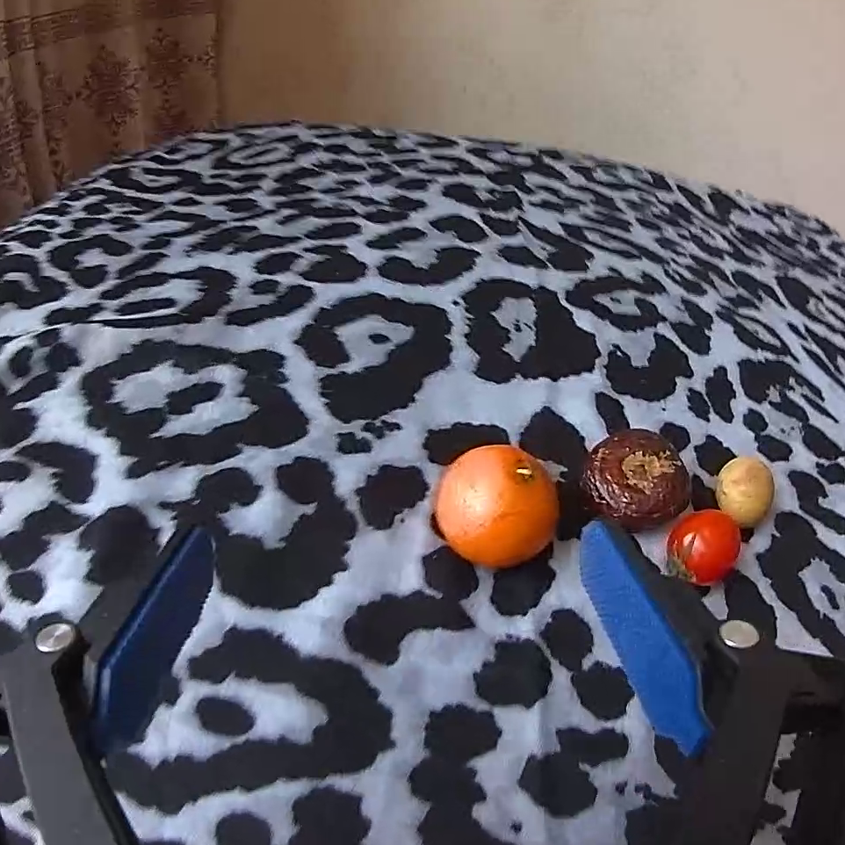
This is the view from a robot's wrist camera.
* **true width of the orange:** 40 millimeters
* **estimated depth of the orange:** 155 millimeters
